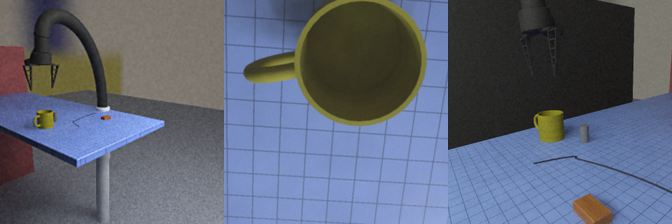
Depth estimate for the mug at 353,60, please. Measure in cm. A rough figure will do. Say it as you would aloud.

Twenty-nine centimetres

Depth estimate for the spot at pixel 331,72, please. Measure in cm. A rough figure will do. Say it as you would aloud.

Twenty-nine centimetres

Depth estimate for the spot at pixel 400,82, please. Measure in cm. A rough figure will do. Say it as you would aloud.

Twenty-five centimetres

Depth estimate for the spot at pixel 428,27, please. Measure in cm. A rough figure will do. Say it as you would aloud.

Twenty-eight centimetres

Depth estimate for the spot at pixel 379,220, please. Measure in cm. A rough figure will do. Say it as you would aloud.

Thirty-four centimetres

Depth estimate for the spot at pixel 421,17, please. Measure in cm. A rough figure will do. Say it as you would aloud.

Twenty-eight centimetres

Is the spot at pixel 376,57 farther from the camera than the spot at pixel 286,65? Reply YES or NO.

YES

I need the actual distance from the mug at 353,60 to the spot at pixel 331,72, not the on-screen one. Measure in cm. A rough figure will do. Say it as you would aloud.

Two centimetres

